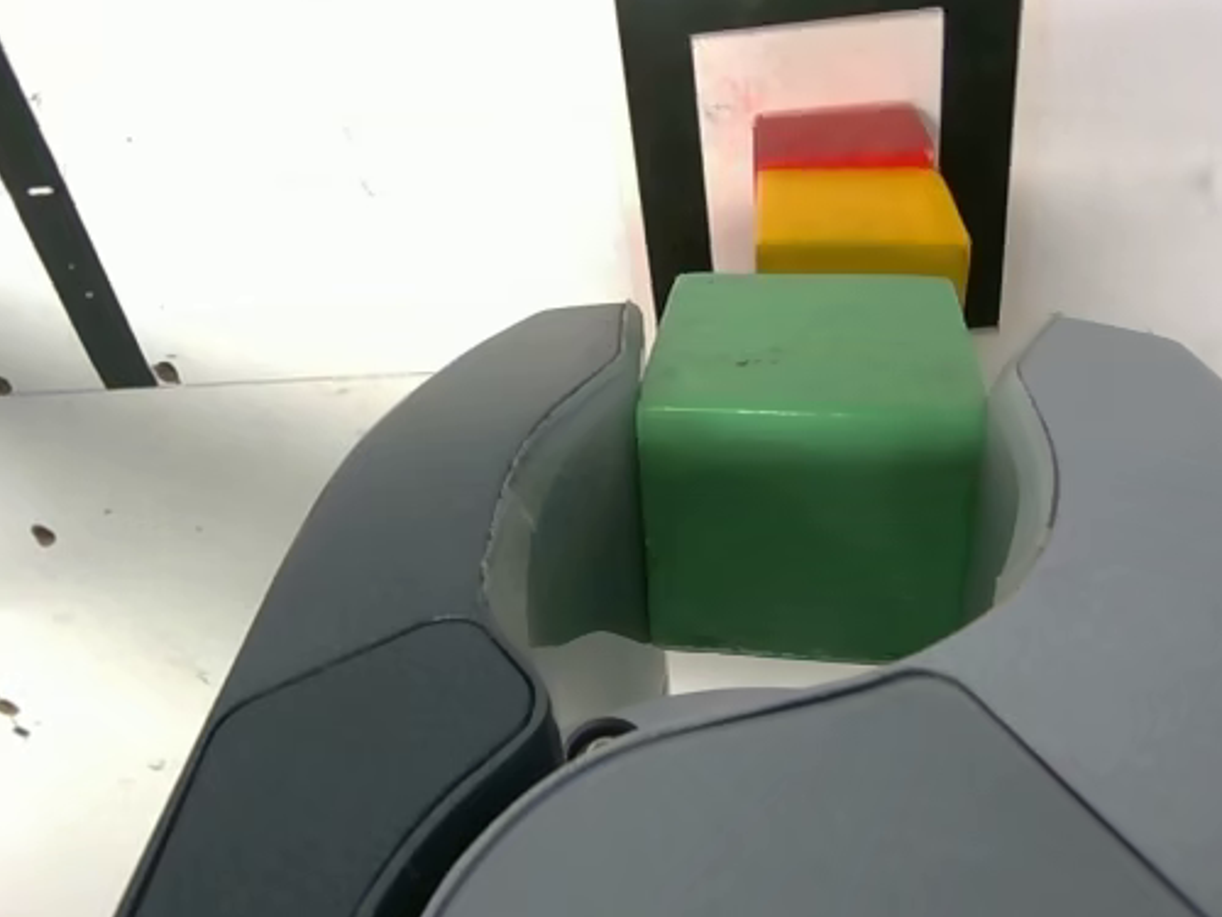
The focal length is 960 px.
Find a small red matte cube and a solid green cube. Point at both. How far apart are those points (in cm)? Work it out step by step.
Small red matte cube: pixel (859, 133), depth ~ 22.7 cm
Solid green cube: pixel (810, 414), depth ~ 10.3 cm
Difference across the image ~ 7.4 cm
Depth difference = 22.7 - 10.3 = 12.4 cm
Distance = sqrt(difference across the image**2 + depth difference**2) = sqrt(7.4**2 + 12.4**2) = 14.4 cm
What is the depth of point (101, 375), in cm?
31.5
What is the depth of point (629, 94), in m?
0.248
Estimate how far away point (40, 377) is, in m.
0.318
